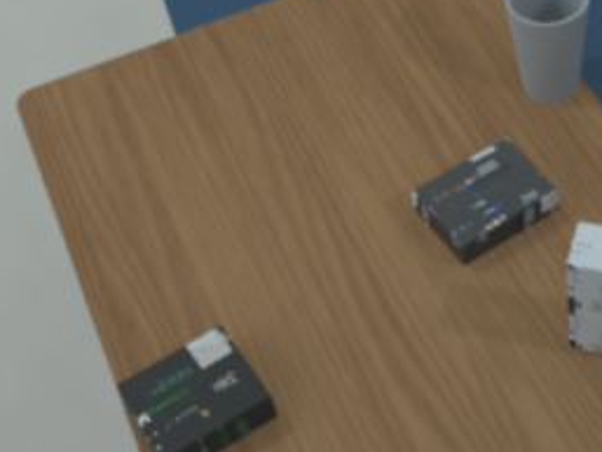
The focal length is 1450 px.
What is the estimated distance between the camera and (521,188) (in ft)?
3.577

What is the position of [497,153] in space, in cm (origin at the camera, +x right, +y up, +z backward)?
(15.2, 5.6, -111.6)

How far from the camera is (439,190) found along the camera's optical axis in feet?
3.615

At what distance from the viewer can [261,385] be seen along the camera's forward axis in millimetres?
1016

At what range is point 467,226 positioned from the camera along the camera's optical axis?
3.532 ft

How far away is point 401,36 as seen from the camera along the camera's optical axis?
4.101ft

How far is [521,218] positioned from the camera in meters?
1.084

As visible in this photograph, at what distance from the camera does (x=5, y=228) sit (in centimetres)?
220.3

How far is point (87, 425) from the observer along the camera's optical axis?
196.2 cm

